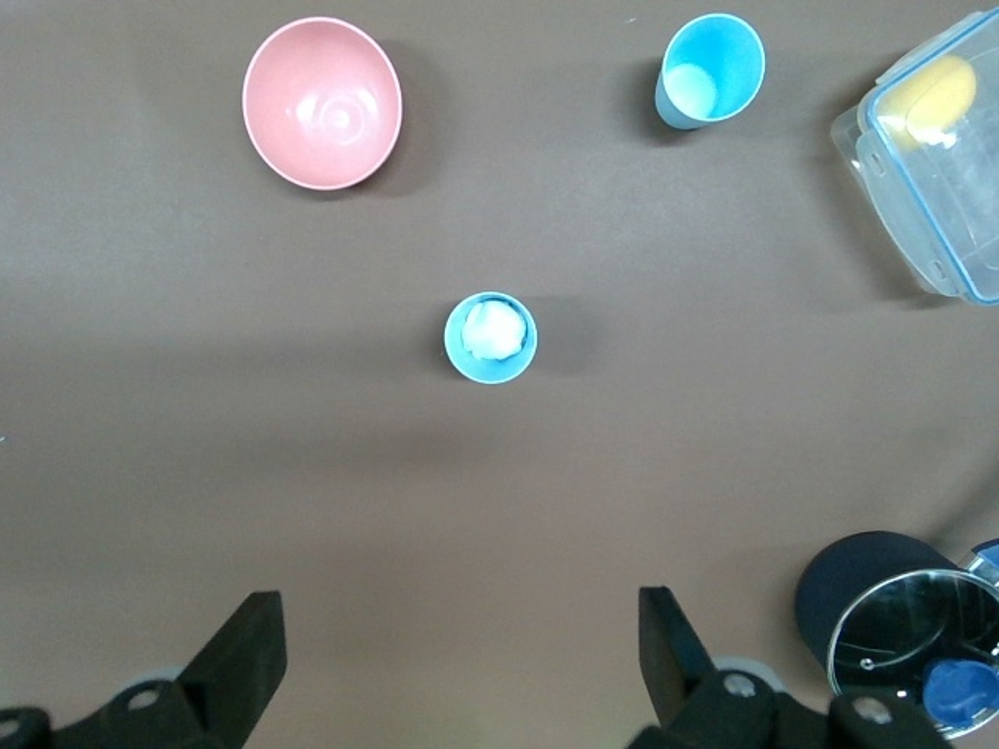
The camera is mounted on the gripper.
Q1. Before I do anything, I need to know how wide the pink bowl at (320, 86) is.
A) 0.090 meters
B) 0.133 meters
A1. B

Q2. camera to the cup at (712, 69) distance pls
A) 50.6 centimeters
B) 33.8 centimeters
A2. A

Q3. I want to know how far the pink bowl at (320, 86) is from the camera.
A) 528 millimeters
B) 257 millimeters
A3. A

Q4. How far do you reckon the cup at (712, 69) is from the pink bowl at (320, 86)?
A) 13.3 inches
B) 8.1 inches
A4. A

